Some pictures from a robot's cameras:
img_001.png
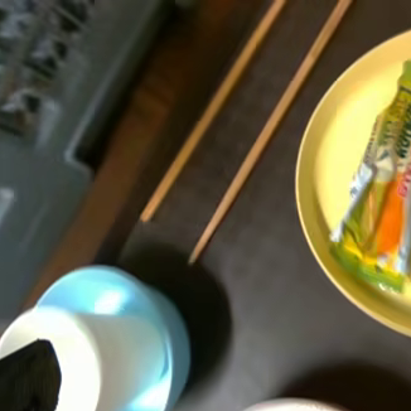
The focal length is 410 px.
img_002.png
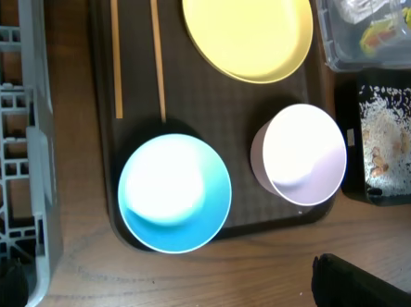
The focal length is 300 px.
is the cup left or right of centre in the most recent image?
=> right
